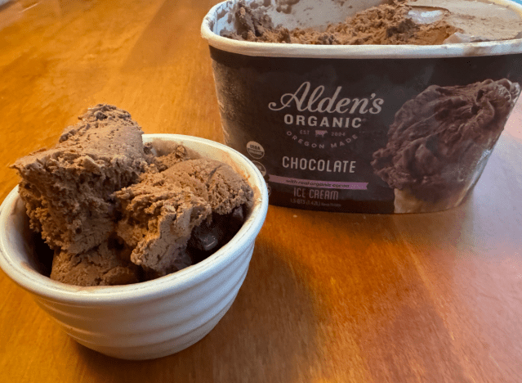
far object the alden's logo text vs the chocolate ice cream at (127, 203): the alden's logo text
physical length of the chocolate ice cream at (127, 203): 9 cm
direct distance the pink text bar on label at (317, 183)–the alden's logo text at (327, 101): 5 cm
